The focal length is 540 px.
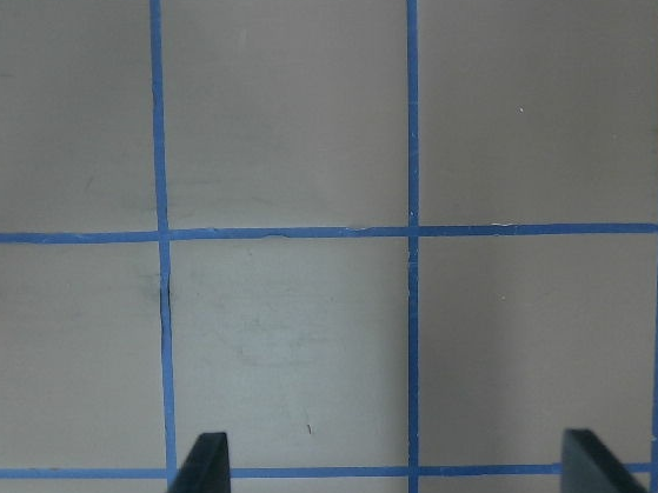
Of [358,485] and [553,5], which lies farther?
[358,485]

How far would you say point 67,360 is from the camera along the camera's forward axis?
544mm

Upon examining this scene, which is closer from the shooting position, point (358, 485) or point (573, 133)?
point (573, 133)

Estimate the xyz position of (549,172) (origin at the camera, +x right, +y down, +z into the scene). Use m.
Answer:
(0.209, -0.071, 0.510)

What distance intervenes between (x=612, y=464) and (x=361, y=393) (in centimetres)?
42.5

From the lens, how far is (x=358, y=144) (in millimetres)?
516

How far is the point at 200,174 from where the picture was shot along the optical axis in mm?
525

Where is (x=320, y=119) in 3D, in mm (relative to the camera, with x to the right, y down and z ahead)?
(-8, -121, 516)

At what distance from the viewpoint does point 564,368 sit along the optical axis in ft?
1.72

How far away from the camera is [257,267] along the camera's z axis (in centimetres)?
53.0

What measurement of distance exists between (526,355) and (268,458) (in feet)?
0.90

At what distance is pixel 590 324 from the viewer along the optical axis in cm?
51.9

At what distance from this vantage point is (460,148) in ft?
1.68

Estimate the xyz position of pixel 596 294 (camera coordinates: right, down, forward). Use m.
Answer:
(0.258, 0.047, 0.516)

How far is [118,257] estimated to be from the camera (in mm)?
535

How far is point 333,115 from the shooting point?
0.52 meters

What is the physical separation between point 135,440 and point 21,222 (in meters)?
0.24

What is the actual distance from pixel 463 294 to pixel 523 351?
0.08 meters

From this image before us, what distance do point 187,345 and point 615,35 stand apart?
50.2 cm

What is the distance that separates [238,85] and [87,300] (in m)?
0.25
